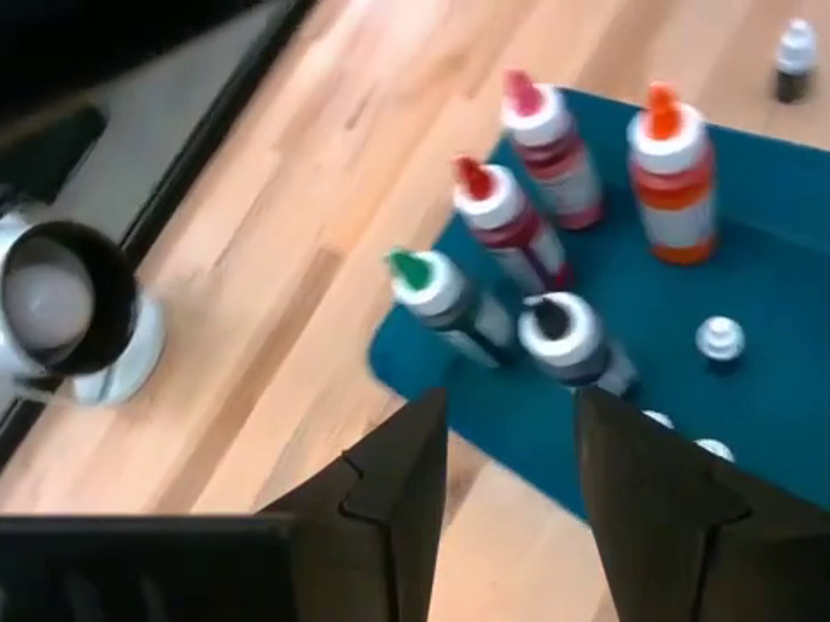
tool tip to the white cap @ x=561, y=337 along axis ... 4 in.
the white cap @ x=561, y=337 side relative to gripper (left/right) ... Right.
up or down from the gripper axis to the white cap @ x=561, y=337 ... Down.
